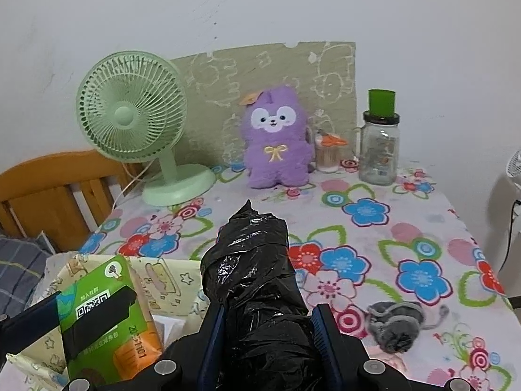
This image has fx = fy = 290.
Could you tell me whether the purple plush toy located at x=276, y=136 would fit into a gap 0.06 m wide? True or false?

false

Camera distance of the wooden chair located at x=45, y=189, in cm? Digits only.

74.4

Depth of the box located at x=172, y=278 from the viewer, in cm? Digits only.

28.1

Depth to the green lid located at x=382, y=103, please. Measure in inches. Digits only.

18.1

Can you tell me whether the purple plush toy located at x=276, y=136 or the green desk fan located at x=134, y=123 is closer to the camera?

green desk fan

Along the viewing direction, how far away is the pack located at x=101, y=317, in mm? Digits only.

122

